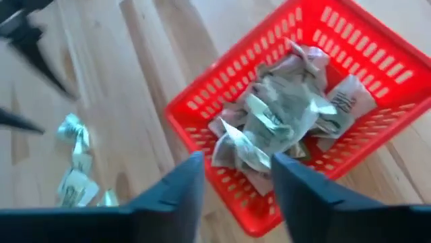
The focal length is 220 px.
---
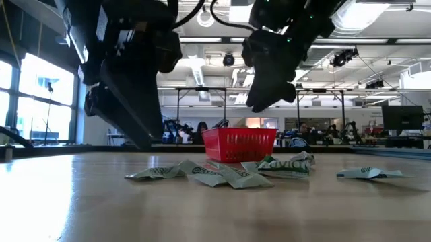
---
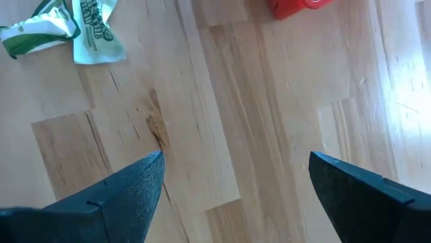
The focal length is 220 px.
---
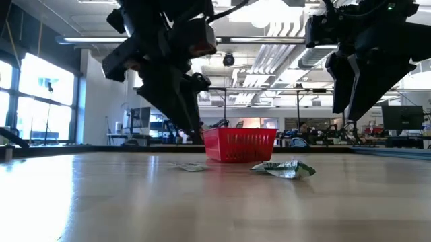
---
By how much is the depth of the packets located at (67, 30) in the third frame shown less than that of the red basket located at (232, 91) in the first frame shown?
46 mm.
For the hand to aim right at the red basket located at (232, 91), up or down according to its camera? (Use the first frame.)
Up.
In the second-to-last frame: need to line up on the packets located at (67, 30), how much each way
115 mm to the left / 62 mm up.
